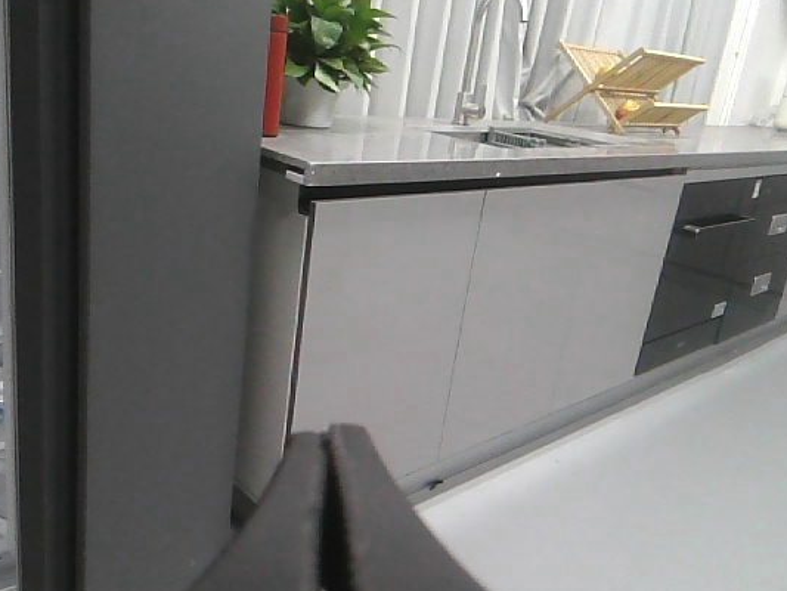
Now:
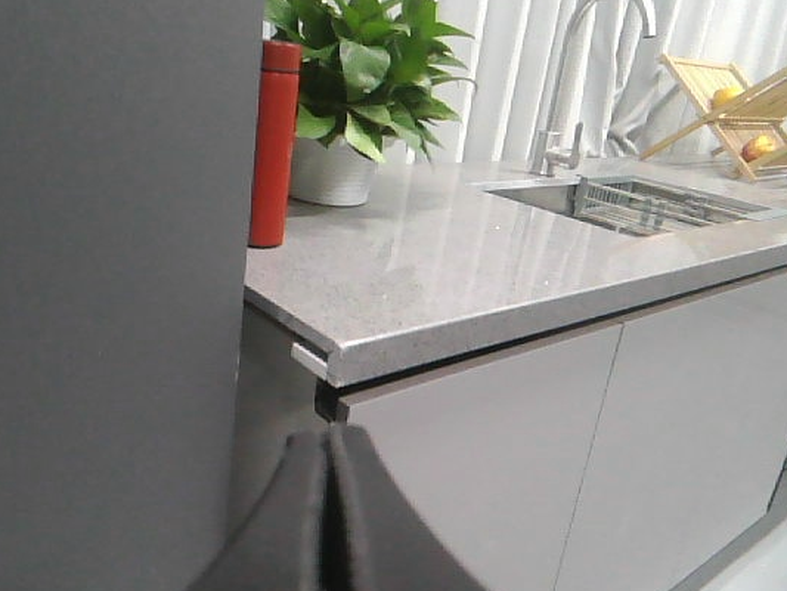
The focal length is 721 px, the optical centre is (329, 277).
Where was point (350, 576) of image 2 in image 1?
on the gripper
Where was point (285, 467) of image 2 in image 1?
on the gripper
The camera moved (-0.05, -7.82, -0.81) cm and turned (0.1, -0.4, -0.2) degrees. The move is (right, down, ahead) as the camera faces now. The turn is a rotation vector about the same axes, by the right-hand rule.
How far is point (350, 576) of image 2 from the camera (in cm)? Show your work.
Match in image 1: it moves with the camera, so can't triangulate
Depth ≈ 7.6 cm
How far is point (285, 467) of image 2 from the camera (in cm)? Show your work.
Match in image 1: it moves with the camera, so can't triangulate
Depth ≈ 9.8 cm
